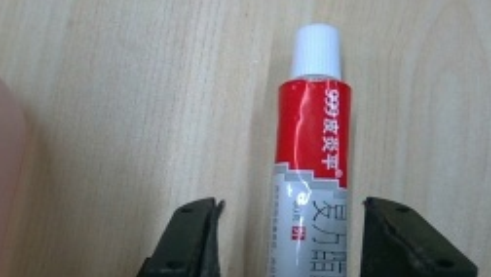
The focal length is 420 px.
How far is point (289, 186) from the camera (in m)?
0.113
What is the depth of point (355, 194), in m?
0.131
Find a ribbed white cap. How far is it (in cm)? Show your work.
Pixel: (316, 61)
Opposite edges: (295, 51), (338, 51)
Span in the image = 338 - 295 = 43 px
Real span ≈ 1.2 cm
Distance from the camera = focal length * real span / span in the image = 420 * 1.2 / 43 = 11.7 cm
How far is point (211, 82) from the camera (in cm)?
13.7
